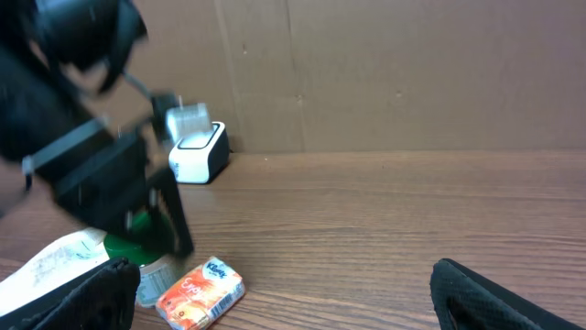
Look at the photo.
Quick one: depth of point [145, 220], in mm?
230 mm

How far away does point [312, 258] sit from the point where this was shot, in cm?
36.1 cm

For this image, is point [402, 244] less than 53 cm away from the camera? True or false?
True

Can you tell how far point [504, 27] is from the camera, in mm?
471 mm

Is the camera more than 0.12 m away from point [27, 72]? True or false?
True

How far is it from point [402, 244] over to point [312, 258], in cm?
11.1 cm

